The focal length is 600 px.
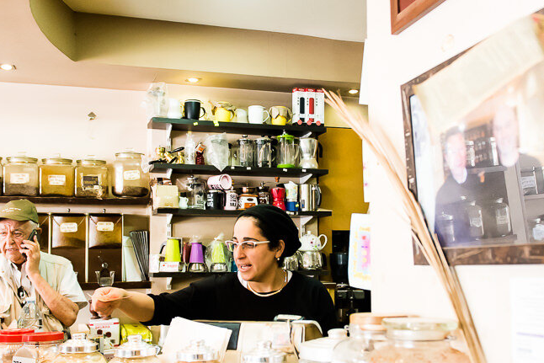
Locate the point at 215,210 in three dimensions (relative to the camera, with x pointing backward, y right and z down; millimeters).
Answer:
(-4362, -413, 217)

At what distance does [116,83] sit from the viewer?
181 inches

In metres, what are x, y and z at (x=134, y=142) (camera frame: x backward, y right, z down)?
(-4.70, -1.07, -0.30)

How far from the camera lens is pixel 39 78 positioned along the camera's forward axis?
175 inches

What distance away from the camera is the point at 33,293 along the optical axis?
3.61m

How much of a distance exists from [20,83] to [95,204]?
1098 mm

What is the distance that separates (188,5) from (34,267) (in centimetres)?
194

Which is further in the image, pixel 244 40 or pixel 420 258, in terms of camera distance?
pixel 244 40

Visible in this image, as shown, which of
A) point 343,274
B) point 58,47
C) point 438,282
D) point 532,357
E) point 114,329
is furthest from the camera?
point 343,274

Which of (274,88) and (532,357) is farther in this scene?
(274,88)

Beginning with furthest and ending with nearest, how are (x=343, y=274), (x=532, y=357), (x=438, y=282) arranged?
(x=343, y=274) → (x=438, y=282) → (x=532, y=357)

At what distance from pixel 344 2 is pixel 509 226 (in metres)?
3.26

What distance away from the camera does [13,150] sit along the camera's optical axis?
449 cm

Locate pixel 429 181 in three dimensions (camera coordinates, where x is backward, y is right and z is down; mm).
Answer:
(-1167, 303, 1)

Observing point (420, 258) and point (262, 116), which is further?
point (262, 116)

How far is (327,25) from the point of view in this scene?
4.40m

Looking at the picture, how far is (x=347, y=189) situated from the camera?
4.87m

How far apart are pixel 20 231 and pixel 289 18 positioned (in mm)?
2263

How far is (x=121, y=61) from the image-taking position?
13.7 feet

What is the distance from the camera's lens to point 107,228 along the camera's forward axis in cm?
431

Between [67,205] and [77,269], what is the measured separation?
0.47 meters

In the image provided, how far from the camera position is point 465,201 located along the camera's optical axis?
106 cm

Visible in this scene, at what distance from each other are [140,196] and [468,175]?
12.1 ft
